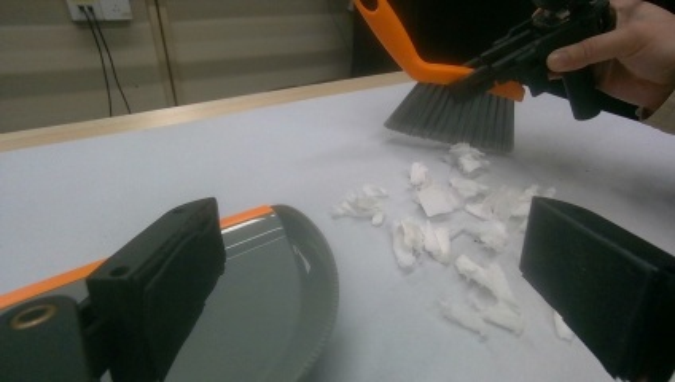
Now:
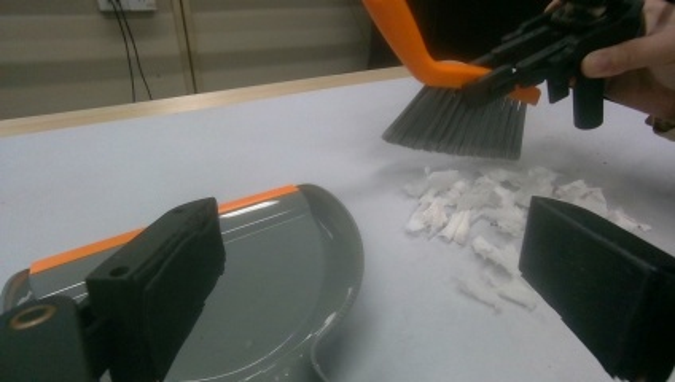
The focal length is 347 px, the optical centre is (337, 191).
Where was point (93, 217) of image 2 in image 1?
[45, 249]
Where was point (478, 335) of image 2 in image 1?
[463, 366]
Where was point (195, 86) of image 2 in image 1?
[175, 97]
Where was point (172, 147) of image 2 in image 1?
[139, 166]
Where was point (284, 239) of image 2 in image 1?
[255, 266]
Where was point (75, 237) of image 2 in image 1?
[23, 274]
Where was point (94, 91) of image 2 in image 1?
[69, 103]
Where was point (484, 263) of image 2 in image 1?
[468, 285]
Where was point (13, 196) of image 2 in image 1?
out of view
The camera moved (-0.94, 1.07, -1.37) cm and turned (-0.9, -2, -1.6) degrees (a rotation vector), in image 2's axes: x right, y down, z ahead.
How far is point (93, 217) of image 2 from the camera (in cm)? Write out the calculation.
Same point in image 1: (45, 249)
Lens distortion: small
Corrected for the turn = (45, 249) rotated by (0.9, 2, 1.6) degrees = (64, 234)
Parallax in x = 64 - 93 = -29 px
Pixels from centre = 64 - 337 = -273 px
Depth = (focal length × move right - pixels from centre × move ahead) / parallax = (347 × (-0.94) - (-273) × (-1.37)) / (-29) = (-326.18 - 374.01) / (-29) = -700.19 / (-29) = 24.1 cm
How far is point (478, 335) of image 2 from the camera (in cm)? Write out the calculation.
Same point in image 1: (463, 366)
Lens distortion: small
Corrected for the turn = (463, 366) rotated by (0.9, 2, 1.6) degrees = (471, 365)
Parallax in y = 365 - 335 = 30 px
Pixels from centre = 365 - 191 = 174 px
Depth = (focal length × move down - pixels from centre × move ahead) / parallax = (347 × 1.07 - 174 × (-1.37)) / 30 = (371.29 - (-238.38)) / 30 = 609.67 / 30 = 20.3 cm
